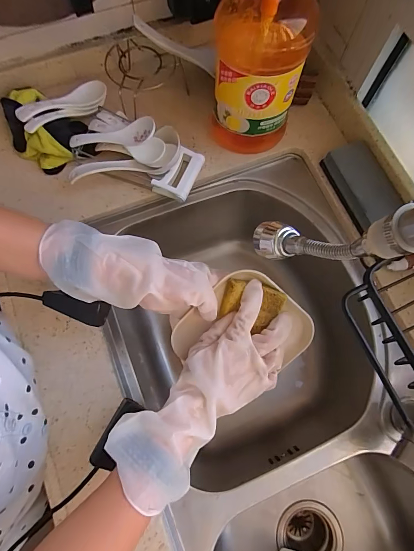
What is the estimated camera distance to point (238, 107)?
442 millimetres

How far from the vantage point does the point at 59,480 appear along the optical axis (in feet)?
1.240

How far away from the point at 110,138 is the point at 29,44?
0.644 ft

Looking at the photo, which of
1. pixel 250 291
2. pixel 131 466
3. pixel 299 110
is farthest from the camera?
pixel 299 110

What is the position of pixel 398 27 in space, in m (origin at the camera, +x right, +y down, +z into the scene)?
(0.246, -0.320, 0.417)

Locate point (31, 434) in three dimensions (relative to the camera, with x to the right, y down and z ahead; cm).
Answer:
(-19.1, 17.3, 34.5)

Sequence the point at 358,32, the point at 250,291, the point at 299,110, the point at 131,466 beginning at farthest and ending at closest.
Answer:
the point at 299,110
the point at 358,32
the point at 250,291
the point at 131,466

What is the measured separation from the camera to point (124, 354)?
455 mm

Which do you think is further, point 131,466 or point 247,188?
point 247,188

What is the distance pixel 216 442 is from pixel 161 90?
0.624 m

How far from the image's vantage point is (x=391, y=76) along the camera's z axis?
48.3 centimetres

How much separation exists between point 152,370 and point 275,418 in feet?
0.799

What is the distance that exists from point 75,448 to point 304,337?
1.028 ft

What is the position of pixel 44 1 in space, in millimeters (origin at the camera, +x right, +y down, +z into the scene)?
(-202, -341, 410)

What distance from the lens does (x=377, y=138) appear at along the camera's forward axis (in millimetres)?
484

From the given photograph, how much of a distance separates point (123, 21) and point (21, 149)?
0.261 m

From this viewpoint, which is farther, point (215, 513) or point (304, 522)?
point (304, 522)

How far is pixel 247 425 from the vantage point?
0.578 metres

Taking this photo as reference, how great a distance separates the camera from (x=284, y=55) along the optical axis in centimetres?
36.8

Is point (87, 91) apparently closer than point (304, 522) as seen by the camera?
Yes

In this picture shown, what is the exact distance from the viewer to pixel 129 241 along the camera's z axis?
352 millimetres

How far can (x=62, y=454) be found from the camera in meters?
0.384

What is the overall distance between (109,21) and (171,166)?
0.260 meters
